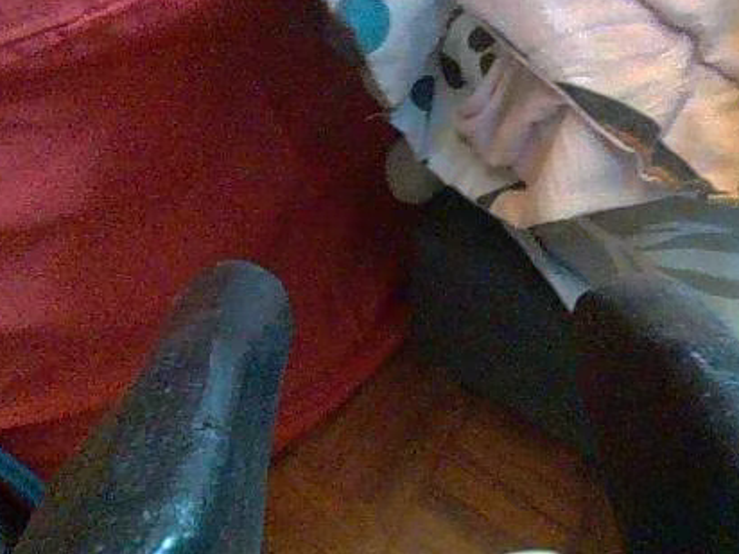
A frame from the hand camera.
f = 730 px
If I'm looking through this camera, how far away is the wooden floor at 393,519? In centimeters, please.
59.3 cm
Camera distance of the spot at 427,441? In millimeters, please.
622 mm
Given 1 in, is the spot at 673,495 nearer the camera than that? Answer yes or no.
no
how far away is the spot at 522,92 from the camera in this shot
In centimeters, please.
27.8 cm
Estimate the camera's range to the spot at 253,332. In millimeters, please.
83 mm
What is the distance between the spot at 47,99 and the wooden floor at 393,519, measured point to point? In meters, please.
0.432 m
